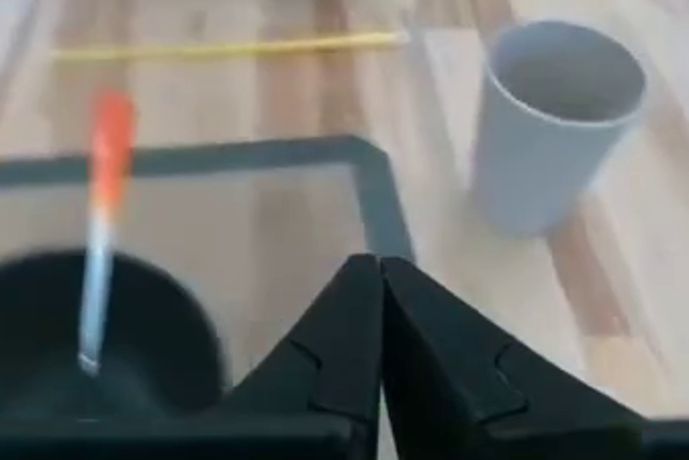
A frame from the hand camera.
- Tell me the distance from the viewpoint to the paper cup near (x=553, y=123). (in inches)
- 12 in
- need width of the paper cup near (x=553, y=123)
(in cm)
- 7 cm
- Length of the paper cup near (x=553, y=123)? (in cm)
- 12 cm
